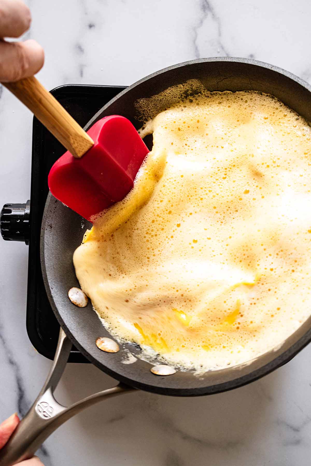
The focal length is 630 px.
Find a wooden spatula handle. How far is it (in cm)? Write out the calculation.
Location: (51, 115)
Edges: (18, 81), (86, 150)
Size in pixels = sqrt((86 - 18)**2 + (150 - 81)**2) = 97 px
True size ~ 6.5 cm
Depth = focal length * true size / size in pixels = 630 * 6.5 / 97 = 42.2 cm
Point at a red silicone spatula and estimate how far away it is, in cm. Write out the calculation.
Location: (86, 152)
Edges: (23, 79), (124, 196)
Size in pixels = sqrt((124 - 23)**2 + (196 - 79)**2) = 155 px
True size ~ 11.7 cm
Depth = focal length * true size / size in pixels = 630 * 11.7 / 155 = 47.6 cm
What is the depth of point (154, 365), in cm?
49.9
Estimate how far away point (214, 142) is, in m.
0.522
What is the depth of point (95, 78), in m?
0.589
